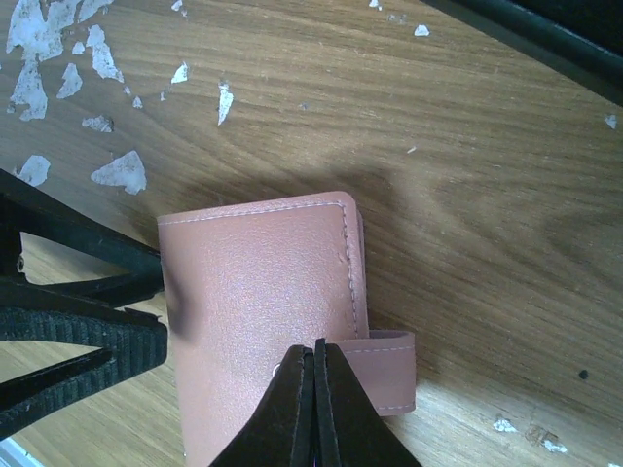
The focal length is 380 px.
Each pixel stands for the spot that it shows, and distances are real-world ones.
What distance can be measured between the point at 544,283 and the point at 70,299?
13.0cm

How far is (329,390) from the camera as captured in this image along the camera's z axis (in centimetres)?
6.9

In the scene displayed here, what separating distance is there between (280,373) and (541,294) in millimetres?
75

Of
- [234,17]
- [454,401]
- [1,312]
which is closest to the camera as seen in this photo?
[1,312]

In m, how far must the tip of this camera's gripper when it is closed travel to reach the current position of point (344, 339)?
0.01

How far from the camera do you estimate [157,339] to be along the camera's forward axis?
0.376 feet

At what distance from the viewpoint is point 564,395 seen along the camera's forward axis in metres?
0.10

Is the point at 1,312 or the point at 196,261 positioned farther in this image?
the point at 196,261

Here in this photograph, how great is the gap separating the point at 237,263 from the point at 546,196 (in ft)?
0.29

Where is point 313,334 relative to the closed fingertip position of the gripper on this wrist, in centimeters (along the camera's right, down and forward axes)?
(0.0, -0.5, 1.1)

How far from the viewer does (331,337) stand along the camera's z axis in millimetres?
105

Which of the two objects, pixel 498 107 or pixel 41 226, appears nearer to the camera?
pixel 498 107

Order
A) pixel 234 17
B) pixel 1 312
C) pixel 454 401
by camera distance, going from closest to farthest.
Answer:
1. pixel 1 312
2. pixel 454 401
3. pixel 234 17

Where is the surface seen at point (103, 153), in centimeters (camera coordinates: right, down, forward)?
(-9.3, -3.6, 16.8)

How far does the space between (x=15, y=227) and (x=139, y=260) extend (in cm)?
4.2

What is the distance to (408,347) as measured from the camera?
10.2 cm

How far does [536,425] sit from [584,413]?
1.3cm

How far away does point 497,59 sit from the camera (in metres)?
0.10

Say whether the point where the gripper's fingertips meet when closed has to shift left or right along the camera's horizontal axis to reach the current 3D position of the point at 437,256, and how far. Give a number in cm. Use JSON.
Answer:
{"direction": "right", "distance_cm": 3.7}

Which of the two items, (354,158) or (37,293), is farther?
(354,158)

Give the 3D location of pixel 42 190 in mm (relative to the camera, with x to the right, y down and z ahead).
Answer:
(-135, -22, 188)

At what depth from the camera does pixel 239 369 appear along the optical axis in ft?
0.38

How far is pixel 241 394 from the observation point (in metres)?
0.12

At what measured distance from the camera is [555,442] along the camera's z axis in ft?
0.34

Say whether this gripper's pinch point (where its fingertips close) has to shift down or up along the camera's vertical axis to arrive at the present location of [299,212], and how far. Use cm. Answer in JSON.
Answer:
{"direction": "up", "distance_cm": 3.9}

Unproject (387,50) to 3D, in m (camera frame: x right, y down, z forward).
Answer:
(0.023, -0.056, 0.115)

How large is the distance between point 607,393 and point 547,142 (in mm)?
68
